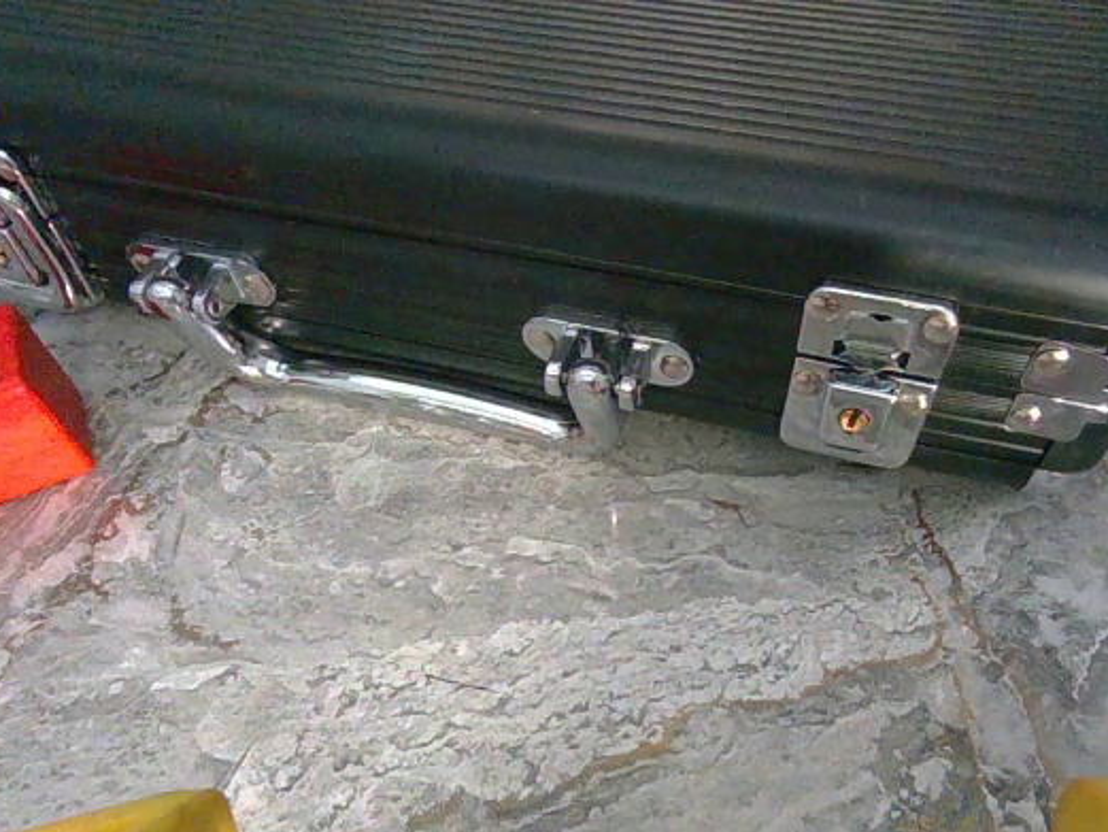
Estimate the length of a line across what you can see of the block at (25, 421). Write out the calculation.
Real size ≈ 4.0 cm
Opposite edges: (25, 318), (25, 496)
Size in pixels = 496 - 318 = 178 px
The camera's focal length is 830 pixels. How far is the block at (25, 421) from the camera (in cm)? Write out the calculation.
Distance from the camera = focal length × real size / size in pixels = 830 × 4.0 / 178 = 18.7 cm
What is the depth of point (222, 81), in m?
0.16
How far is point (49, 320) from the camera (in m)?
0.22
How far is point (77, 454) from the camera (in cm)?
18.7
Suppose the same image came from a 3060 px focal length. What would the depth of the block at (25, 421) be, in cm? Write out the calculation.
Distance from the camera = focal length × real size / size in pixels = 3060 × 4.0 / 178 = 68.8 cm
